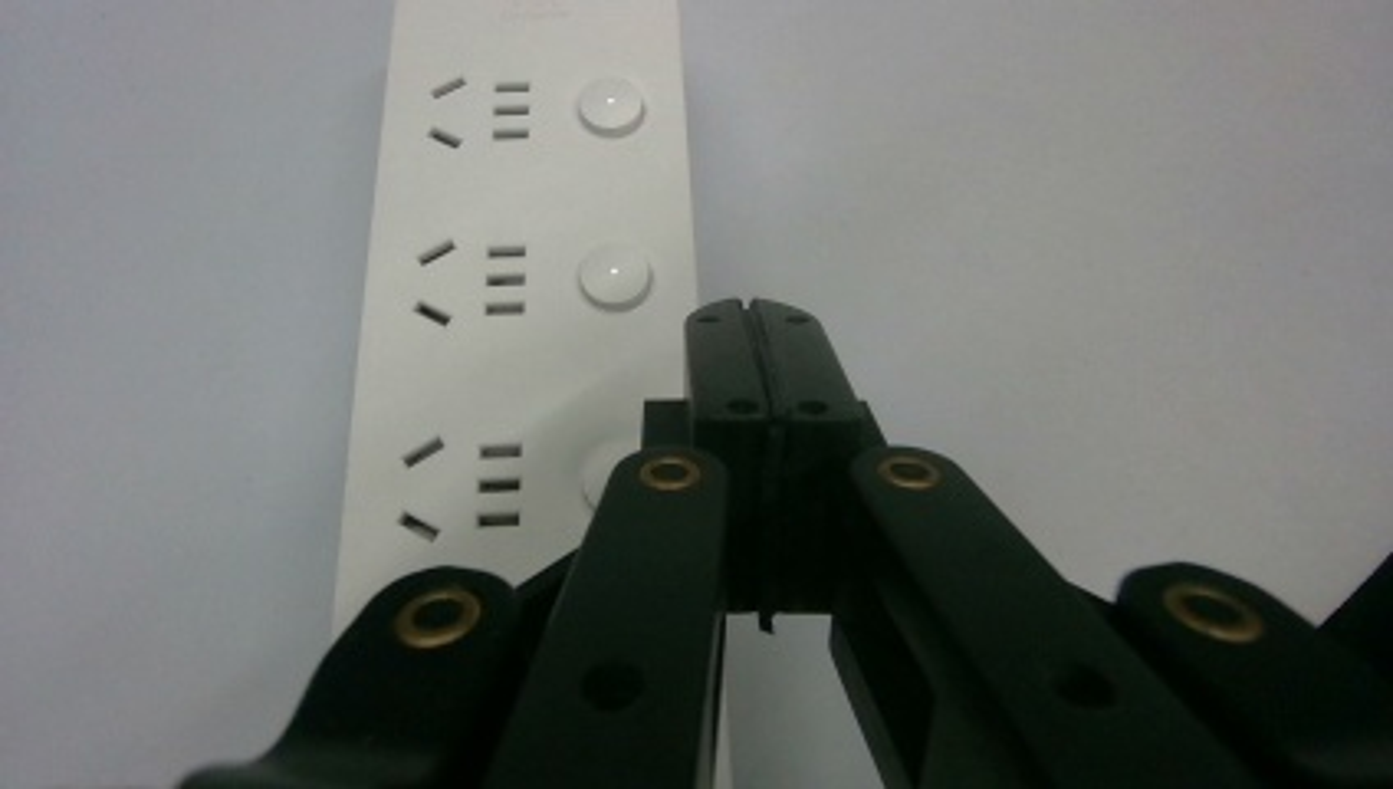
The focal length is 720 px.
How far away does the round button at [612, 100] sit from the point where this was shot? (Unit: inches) Around 6 inches.
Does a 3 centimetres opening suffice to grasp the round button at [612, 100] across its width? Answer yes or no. yes
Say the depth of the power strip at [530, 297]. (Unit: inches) Estimated at 6 inches.
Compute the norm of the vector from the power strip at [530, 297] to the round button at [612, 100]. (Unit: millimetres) ~52 millimetres
